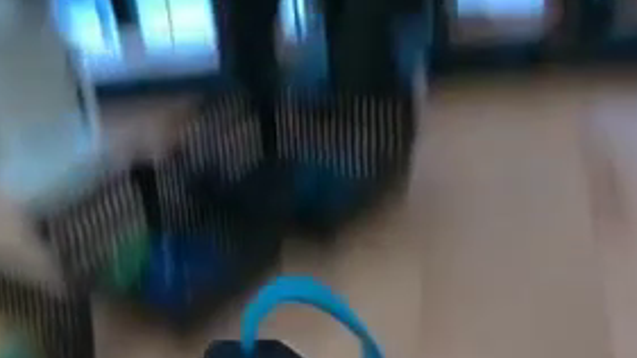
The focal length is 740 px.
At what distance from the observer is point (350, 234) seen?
0.496m

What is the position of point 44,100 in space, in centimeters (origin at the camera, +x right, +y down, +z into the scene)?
(-21.9, -6.4, 56.8)

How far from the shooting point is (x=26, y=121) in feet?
1.880

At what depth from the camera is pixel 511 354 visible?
1.301 ft

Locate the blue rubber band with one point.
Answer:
[316, 320]

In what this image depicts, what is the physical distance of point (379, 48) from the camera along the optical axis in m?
0.270

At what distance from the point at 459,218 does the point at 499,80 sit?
186 mm

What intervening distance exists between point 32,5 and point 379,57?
363 mm

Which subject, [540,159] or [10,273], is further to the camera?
[540,159]

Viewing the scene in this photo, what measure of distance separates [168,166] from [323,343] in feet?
0.577

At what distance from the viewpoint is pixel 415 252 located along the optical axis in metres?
0.476

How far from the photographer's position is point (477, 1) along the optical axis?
782 mm

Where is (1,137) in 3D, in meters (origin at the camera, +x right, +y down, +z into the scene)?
(-0.264, -0.037, 0.583)

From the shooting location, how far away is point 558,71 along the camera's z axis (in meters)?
0.627

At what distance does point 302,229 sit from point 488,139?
0.574 feet

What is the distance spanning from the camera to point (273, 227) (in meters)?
0.449

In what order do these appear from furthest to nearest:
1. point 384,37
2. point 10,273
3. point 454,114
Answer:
point 454,114, point 10,273, point 384,37

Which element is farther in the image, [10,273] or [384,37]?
[10,273]
